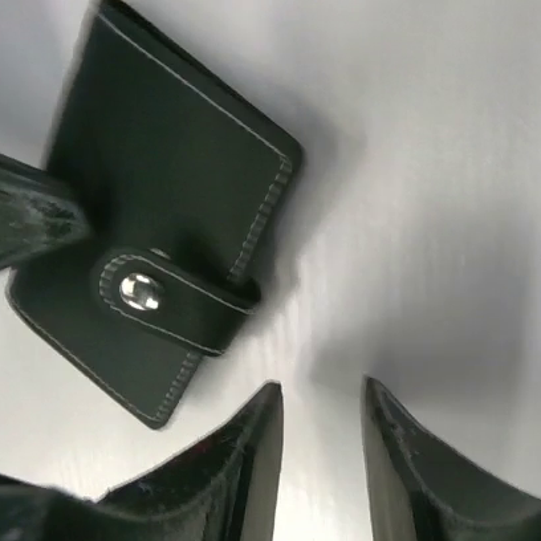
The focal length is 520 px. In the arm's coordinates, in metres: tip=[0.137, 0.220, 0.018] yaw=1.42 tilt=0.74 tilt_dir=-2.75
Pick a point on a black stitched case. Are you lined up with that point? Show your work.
Black stitched case: at (180, 173)
Going straight down, the gripper lands at: (339, 381)
Gap right in the image ≈ -0.040 m
Gap up in the image ≈ 0.061 m
Image right, in the arm's axes = (cos(yaw), sin(yaw)) = (cos(1.42), sin(1.42)) = (0.150, 0.989)
Image up, in the arm's axes = (-sin(yaw), cos(yaw)) = (-0.989, 0.150)
Move = gap right × image right + gap up × image up = -0.040 × (0.150, 0.989) + 0.061 × (-0.989, 0.150) = (-0.066, -0.030) m
Target = tip + move = (0.137, 0.220) + (-0.066, -0.030) = (0.071, 0.190) m
Length of the move = √((-0.066)² + (-0.030)²) = 0.072 m
Lined up (within 0.02 m)? 0.072 ≥ 0.02, so no
